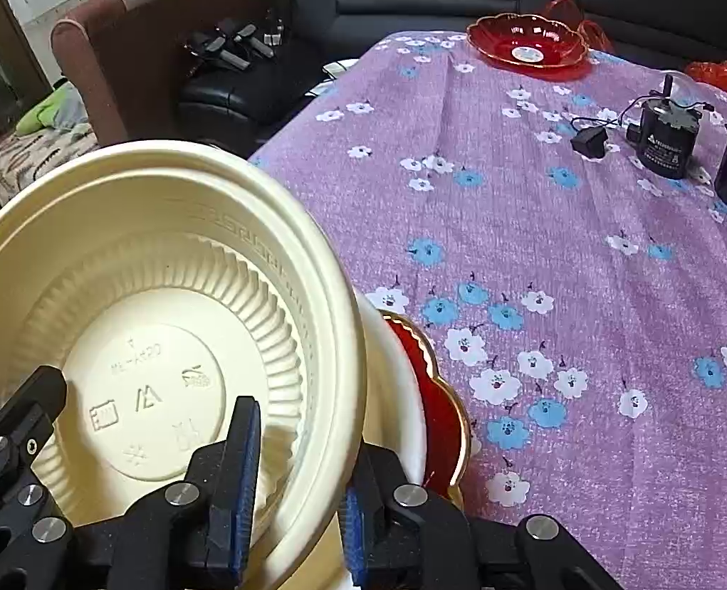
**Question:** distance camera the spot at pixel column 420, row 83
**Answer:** 18.0 in

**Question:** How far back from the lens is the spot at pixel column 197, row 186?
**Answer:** 4.9 in

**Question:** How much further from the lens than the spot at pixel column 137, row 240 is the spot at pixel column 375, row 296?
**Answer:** 5.2 in

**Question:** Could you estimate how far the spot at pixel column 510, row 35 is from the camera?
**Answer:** 20.4 in

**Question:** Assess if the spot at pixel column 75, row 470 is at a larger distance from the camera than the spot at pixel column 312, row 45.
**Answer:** no

